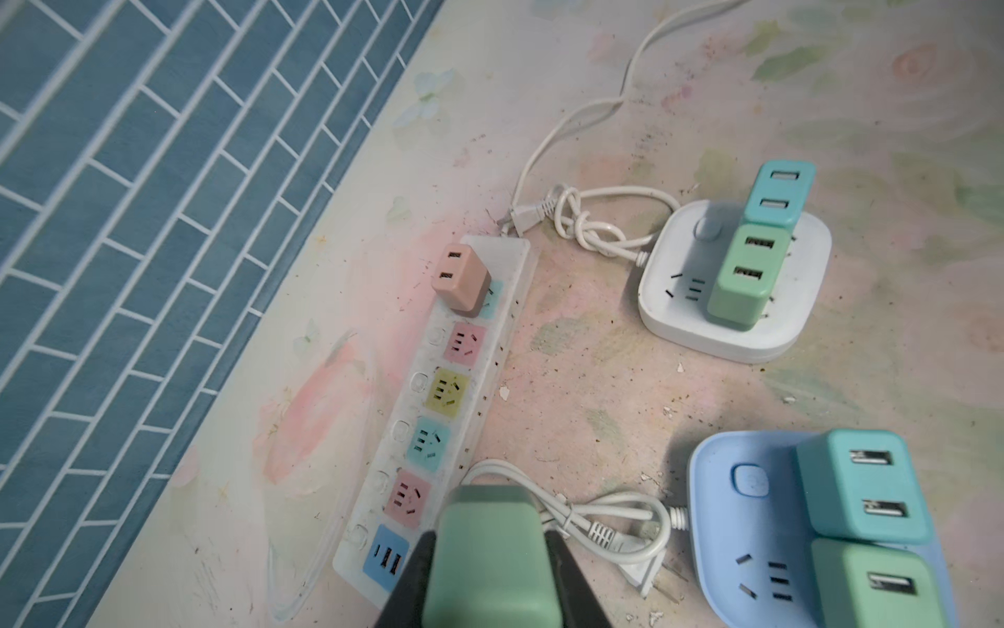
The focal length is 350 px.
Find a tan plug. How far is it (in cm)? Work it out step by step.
Position in the image: (461, 278)
Opposite edges: (435, 269), (488, 287)
Apparent size = √((488 − 435)² + (287 − 269)²) = 56 px
True size ≈ 4.7 cm
Depth = focal length × true size / apparent size = 350 × 4.7 / 56 = 29.4 cm
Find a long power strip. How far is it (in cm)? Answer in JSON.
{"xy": [513, 283], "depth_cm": 31.1}
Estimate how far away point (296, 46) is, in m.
0.48
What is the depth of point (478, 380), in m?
0.29
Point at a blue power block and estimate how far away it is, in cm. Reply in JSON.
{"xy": [722, 542], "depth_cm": 19.4}
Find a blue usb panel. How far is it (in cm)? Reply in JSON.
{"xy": [388, 556], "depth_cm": 27.0}
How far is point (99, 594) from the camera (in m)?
0.45
